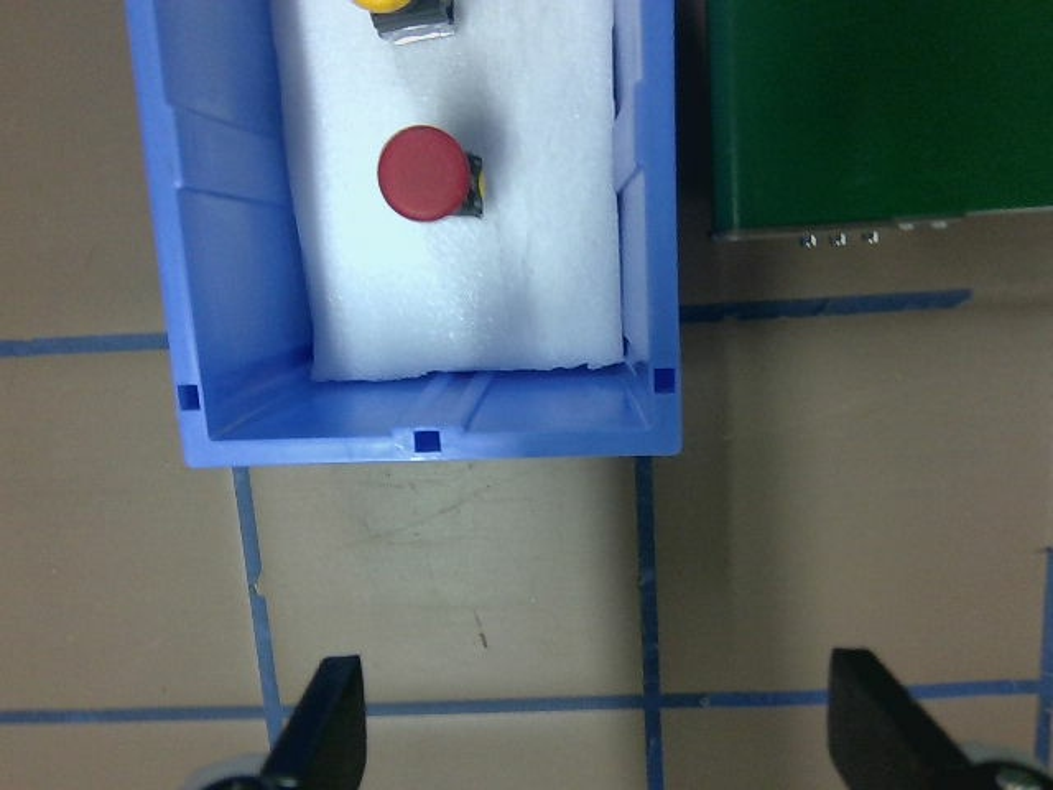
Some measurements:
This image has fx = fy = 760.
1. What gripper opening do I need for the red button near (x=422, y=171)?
3.7 cm.
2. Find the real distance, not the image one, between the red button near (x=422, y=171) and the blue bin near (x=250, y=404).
13.1 cm.
